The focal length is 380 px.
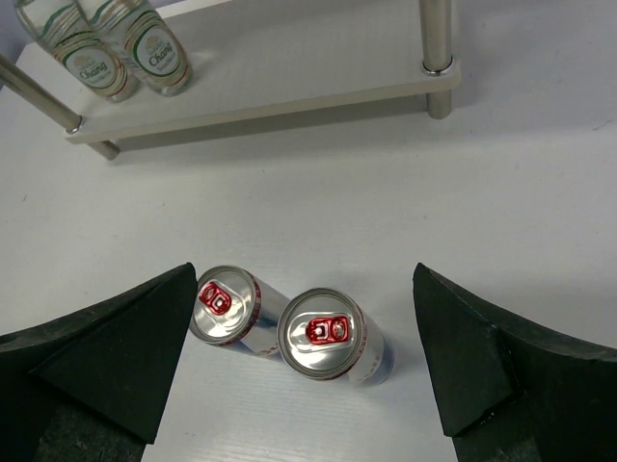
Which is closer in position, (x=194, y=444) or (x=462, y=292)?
(x=462, y=292)

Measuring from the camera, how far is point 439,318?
0.12 metres

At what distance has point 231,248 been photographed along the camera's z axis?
1.380ft

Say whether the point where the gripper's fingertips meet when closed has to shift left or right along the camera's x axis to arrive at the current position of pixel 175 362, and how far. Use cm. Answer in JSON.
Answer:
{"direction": "left", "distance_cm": 4.4}

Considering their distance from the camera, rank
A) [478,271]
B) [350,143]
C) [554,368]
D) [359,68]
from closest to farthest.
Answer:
[554,368]
[478,271]
[359,68]
[350,143]

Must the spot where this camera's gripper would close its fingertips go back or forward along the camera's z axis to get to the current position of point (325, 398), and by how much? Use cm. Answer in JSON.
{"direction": "forward", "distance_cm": 17.9}

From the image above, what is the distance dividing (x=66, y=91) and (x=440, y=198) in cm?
68.0

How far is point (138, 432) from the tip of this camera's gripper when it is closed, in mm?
74

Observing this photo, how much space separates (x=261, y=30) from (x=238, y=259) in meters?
0.28

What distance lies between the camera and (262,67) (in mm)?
429

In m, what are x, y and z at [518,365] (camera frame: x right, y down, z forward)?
(0.037, 0.025, 0.069)

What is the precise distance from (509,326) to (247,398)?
1.038 feet

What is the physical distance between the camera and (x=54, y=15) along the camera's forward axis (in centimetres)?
39.3

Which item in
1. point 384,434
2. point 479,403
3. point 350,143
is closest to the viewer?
point 479,403

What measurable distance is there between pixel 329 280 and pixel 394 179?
0.12 m

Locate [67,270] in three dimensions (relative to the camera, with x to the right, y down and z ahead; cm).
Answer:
(-32.5, 5.4, 48.8)

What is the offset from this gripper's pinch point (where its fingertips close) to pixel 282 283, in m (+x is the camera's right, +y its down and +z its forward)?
(-0.029, 0.037, 0.236)

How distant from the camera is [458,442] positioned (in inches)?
3.94

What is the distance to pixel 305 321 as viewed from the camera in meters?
0.22

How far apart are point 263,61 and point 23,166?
472 millimetres

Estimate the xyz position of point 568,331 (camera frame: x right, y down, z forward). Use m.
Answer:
(0.196, 0.080, 0.292)

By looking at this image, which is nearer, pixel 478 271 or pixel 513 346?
pixel 513 346

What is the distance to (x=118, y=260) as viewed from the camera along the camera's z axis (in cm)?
46.8

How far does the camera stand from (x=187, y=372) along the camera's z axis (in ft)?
1.24

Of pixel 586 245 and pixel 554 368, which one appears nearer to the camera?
pixel 554 368

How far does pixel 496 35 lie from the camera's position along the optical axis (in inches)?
16.79

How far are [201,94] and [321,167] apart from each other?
16.7 cm
